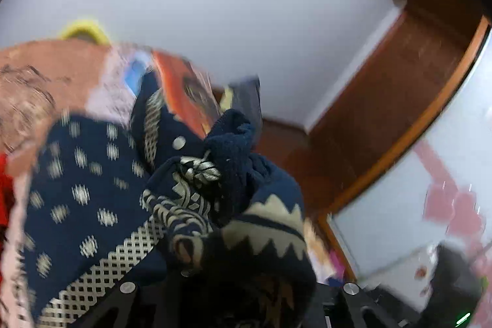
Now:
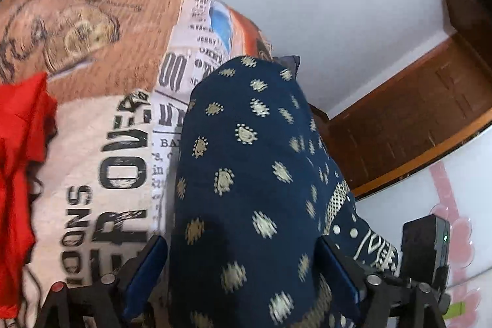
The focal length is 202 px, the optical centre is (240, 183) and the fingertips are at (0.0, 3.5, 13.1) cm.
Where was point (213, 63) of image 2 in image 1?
[120, 118]
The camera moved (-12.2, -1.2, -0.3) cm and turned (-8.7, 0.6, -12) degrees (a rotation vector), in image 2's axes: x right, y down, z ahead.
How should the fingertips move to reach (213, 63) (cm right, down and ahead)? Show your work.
Same point in image 1: (120, 118)
Lens distortion: too large to triangulate
Depth ≈ 25.2 cm
Right of the camera ≈ -3.8 cm
Down from the camera ≈ -17.3 cm
From the fingertips = (right, down, depth) − fingertips = (-3.8, -17.3, 25.2) − (0.0, 3.5, 13.1) = (-3.8, -20.8, 12.1) cm
Between the fingers? no
